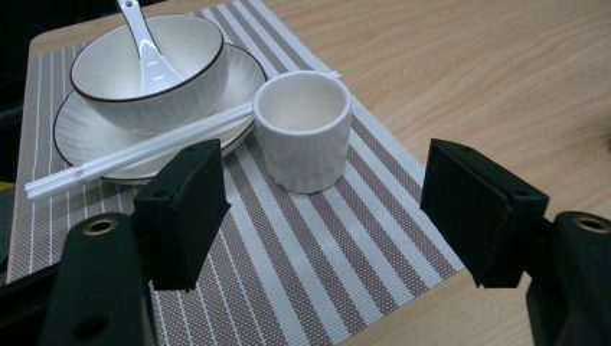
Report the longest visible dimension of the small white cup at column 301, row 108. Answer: 0.087 m.
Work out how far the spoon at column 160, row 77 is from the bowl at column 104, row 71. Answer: 0.044 m.
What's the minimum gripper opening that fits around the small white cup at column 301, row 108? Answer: 0.061 m.
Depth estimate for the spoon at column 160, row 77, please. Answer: 0.269 m.
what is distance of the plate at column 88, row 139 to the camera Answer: 0.272 m.
